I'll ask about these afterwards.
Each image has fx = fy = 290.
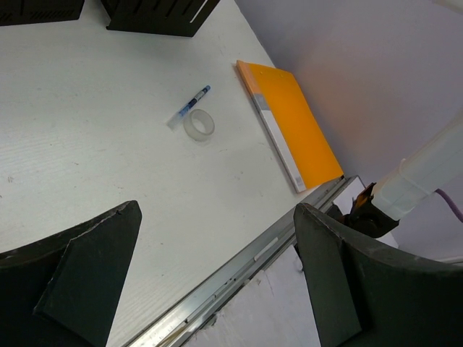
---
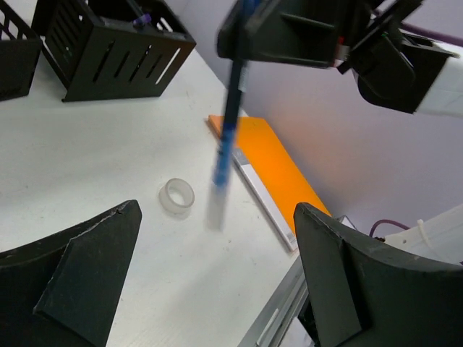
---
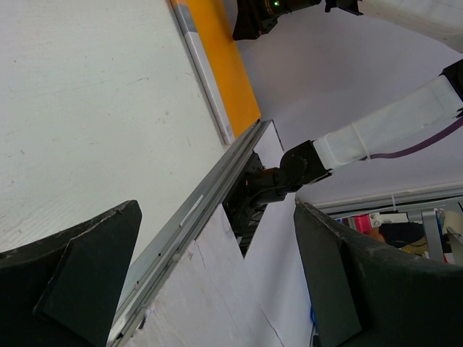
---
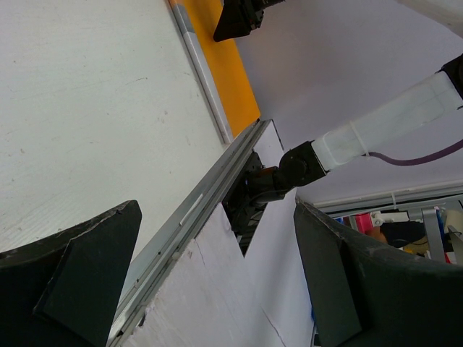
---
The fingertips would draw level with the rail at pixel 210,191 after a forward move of 7.0 inches.
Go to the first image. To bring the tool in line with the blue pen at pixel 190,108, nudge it left.
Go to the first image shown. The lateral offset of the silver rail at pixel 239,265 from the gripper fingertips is 0.9 inches right.
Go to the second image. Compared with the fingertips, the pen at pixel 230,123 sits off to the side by 0.3 inches right.
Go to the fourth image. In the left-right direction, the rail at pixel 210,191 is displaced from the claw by 0.8 inches left.
